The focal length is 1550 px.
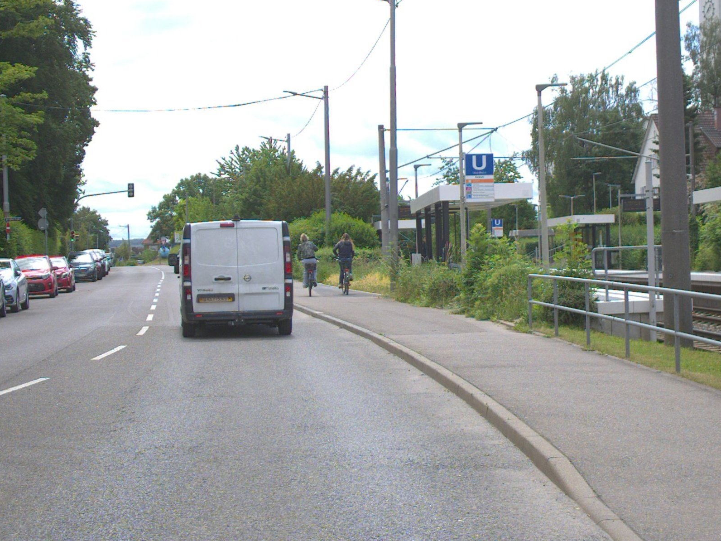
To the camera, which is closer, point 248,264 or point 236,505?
point 236,505

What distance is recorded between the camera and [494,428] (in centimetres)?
1252

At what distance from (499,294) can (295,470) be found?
2025cm

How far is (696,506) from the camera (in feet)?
28.6

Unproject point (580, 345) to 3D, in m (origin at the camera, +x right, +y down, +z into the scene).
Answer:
(2.98, 1.02, 21.06)

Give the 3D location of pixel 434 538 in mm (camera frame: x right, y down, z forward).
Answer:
(384, 1390, 8103)

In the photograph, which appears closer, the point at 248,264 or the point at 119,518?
the point at 119,518

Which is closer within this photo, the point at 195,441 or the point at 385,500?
the point at 385,500

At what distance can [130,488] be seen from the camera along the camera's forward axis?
374 inches

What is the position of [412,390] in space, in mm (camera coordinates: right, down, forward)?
(525, 1208, 15694)

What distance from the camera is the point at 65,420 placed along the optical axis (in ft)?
44.1

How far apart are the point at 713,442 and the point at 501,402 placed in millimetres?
2974

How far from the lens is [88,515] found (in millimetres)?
8634

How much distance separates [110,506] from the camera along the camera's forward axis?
8.89m

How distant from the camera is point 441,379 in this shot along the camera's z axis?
56.0 feet

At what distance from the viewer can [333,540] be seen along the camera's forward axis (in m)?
7.96

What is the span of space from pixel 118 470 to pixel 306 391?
5529 mm

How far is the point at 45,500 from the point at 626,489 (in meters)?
3.45

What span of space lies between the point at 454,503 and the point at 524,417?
324 centimetres

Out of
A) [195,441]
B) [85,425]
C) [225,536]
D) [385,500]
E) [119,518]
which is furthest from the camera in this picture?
[85,425]

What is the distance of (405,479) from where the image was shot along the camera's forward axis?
10.00 meters

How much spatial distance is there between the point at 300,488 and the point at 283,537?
1620 mm

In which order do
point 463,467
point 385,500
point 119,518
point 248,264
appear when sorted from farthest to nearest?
1. point 248,264
2. point 463,467
3. point 385,500
4. point 119,518
